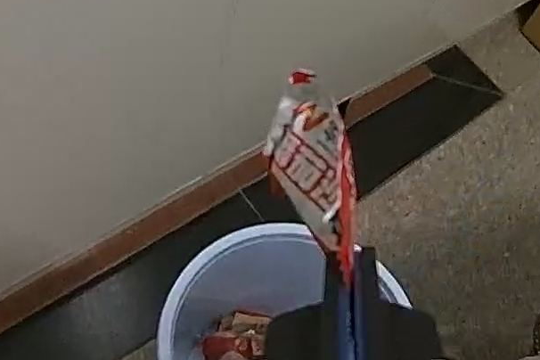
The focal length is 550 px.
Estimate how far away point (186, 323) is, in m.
0.526
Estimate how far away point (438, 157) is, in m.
0.974
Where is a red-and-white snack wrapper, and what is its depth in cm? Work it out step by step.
Location: (311, 162)
Endpoints: (280, 187), (352, 169)
Apparent size = sqrt((352 - 280)**2 + (187 - 169)**2) = 74 px
Physical size ~ 1.8 cm
Depth = focal length * physical size / apparent size = 550 * 1.8 / 74 = 13.4 cm
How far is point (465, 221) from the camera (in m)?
0.915
